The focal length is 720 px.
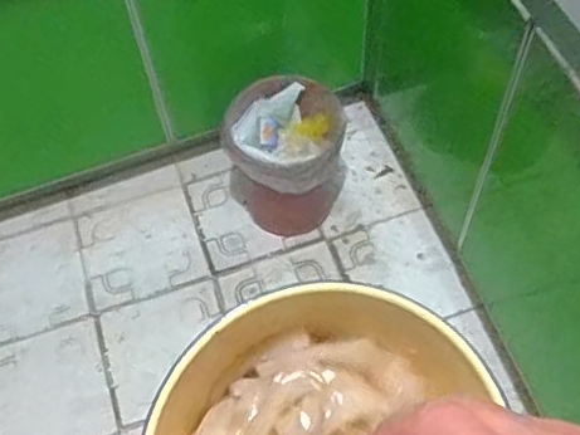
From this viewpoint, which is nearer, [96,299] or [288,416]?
[288,416]

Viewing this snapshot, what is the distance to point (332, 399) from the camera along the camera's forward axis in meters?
0.37

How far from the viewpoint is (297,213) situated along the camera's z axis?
148.5 cm

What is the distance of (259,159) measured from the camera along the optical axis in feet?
4.06

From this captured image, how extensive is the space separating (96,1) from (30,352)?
2.153ft

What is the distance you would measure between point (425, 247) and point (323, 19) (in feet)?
1.76

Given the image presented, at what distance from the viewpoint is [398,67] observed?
55.01 inches

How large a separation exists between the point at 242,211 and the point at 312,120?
0.836ft

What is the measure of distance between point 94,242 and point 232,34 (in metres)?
0.51

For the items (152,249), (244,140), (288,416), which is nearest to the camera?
(288,416)

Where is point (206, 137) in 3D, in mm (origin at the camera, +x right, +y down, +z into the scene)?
(-178, -171, 1544)

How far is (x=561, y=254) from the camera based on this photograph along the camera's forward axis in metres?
1.40

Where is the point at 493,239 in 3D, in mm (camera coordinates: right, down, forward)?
(415, 45, 1472)

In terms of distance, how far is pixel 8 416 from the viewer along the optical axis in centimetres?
127.6

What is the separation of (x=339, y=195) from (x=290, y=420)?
1.12 m

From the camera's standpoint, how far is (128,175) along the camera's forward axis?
1532 millimetres

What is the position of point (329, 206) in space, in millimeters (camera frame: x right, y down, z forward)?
(80, -22, 1487)

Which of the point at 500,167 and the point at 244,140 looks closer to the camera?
the point at 244,140

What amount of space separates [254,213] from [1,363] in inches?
22.07

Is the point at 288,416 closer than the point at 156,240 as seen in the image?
Yes

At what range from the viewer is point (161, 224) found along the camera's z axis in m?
1.49

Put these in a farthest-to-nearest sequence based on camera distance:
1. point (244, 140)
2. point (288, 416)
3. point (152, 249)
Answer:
point (152, 249)
point (244, 140)
point (288, 416)

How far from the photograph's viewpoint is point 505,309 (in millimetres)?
1455
